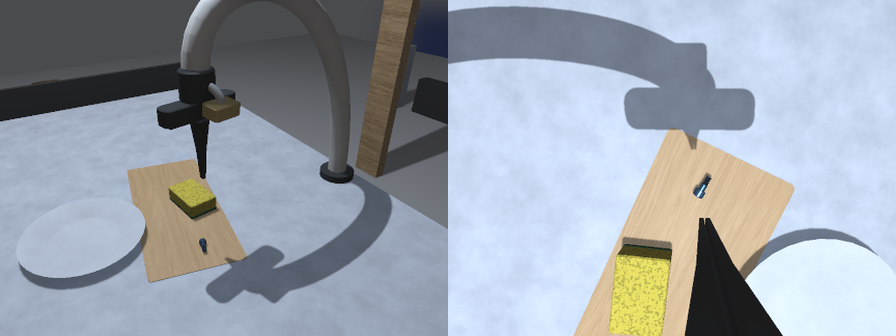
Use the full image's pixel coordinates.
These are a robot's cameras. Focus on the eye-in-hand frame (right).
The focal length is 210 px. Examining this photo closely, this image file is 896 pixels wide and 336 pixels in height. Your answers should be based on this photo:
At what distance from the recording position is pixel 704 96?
29.5 centimetres

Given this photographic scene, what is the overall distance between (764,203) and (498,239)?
0.390 metres

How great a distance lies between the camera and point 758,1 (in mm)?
284

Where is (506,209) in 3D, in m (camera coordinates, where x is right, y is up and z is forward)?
(-0.233, -0.061, 0.323)

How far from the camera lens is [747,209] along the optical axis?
0.296m

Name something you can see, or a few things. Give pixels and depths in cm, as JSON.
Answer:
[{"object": "bolt", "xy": [702, 188], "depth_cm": 28.7}, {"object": "plate", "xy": [835, 310], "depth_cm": 28.9}, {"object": "sponge", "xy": [639, 290], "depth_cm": 27.5}]

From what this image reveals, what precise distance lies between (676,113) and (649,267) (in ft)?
0.691

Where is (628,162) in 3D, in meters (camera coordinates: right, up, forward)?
(-0.059, 0.007, 0.307)

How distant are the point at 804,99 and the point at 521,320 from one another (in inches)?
20.75

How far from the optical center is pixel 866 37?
27.5cm

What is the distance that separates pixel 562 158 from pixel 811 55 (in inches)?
14.86

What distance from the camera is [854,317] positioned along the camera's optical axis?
0.287m

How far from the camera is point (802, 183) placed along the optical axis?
29.0 centimetres

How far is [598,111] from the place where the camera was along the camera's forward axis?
307 mm

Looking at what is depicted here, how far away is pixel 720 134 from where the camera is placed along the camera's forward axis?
296 millimetres

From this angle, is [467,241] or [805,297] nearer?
[805,297]
